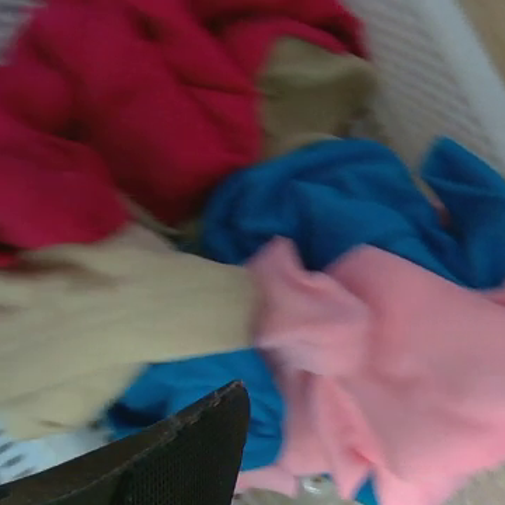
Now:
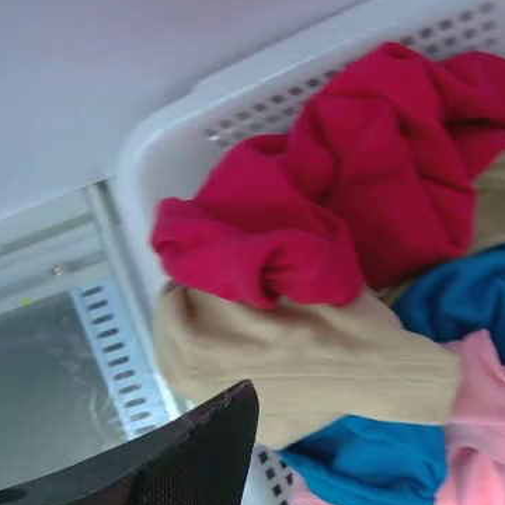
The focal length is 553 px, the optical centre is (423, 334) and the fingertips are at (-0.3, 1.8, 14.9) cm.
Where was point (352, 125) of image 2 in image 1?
[78, 36]
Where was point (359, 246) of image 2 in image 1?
[122, 175]
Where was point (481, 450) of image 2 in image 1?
[312, 370]
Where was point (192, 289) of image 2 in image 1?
out of view
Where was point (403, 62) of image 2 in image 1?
out of view
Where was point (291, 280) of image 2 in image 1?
[13, 224]
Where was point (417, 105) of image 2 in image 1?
[159, 3]
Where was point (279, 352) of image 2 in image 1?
[36, 313]
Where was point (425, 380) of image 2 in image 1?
[210, 305]
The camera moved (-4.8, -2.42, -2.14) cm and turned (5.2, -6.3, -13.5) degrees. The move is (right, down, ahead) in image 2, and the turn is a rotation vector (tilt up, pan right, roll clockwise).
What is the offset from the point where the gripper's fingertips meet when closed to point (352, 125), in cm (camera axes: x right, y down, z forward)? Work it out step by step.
In image 1: (78, 36)
Lens distortion: small
Corrected for the turn = (78, 36) rotated by (-5.2, 6.3, 13.5) degrees = (234, 53)
Shift in x = 234 - 352 = -118 px
Pixels from centre = 234 - 423 = -189 px
Depth = (focal length * move right - pixels from centre * move ahead) / shift = (553 * (-4.8) - (-189) * (-2.14)) / (-118) = (-2654.4 - 404.46) / (-118) = -3058.86 / (-118) = 25.9 cm
Right of the camera = (x - centre x) * depth / focal length = (352 - 423) * 25.9 / 553 = -3.3 cm
Down from the camera = (y - centre y) * depth / focal length = (125 - 334) * 25.9 / 553 = -9.8 cm
Offset = (right, down, depth) - fingertips = (-3.3, -9.8, 25.9) - (-0.3, 1.8, 14.9) = (-3.0, -11.6, 11.0) cm
Between the fingers? no
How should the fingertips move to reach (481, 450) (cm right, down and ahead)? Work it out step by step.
In image 1: (312, 370)
Lens distortion: small
Corrected for the turn = (312, 370) rotated by (-5.2, 6.3, 13.5) degrees = (362, 400)
Shift in x = 362 - 481 = -119 px
Pixels from centre = 362 - 423 = -61 px
Depth = (focal length * move right - pixels from centre * move ahead) / shift = (553 * (-4.8) - (-61) * (-2.14)) / (-119) = (-2654.4 - 130.54) / (-119) = -2784.94 / (-119) = 23.4 cm
Right of the camera = (x - centre x) * depth / focal length = (481 - 423) * 23.4 / 553 = 2.5 cm
Down from the camera = (y - centre y) * depth / focal length = (450 - 334) * 23.4 / 553 = 4.9 cm
Offset = (right, down, depth) - fingertips = (2.5, 4.9, 23.4) - (-0.3, 1.8, 14.9) = (2.8, 3.1, 8.5) cm
Between the fingers? no
